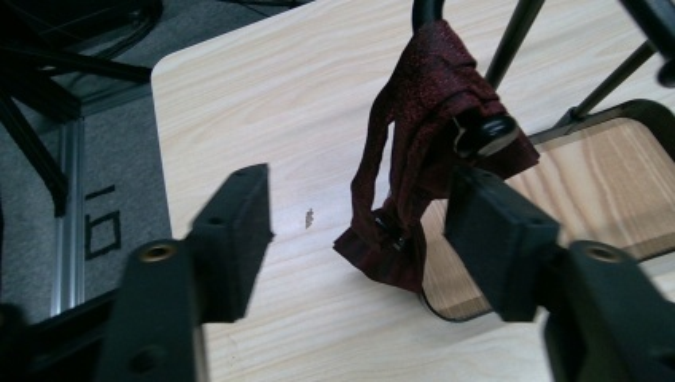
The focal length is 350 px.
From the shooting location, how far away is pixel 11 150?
3.816 ft

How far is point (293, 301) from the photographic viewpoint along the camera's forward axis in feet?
0.82

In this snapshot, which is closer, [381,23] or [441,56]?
[441,56]

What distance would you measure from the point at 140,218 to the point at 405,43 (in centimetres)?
95.8

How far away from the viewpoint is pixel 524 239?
7.3 cm

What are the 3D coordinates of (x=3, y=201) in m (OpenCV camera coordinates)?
(-1.056, 0.032, 1.086)

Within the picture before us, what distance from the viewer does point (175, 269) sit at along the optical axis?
0.07 metres

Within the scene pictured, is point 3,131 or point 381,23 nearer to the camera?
point 381,23

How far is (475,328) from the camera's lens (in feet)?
0.75

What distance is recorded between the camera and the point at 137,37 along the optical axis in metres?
1.25

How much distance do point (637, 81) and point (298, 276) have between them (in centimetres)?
30.8

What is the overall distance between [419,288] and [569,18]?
0.916 ft

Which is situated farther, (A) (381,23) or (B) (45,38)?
(B) (45,38)

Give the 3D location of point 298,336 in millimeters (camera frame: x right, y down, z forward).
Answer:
(-27, 102, 241)

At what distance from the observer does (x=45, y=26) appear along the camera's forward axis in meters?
1.15

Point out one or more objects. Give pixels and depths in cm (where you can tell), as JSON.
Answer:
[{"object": "wooden tray", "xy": [613, 171], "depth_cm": 24.2}, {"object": "dark red bow tie", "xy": [433, 150]}, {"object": "counter", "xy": [263, 88], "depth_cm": 32.3}]

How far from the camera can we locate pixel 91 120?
3.822 ft

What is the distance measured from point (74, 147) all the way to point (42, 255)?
0.35 meters
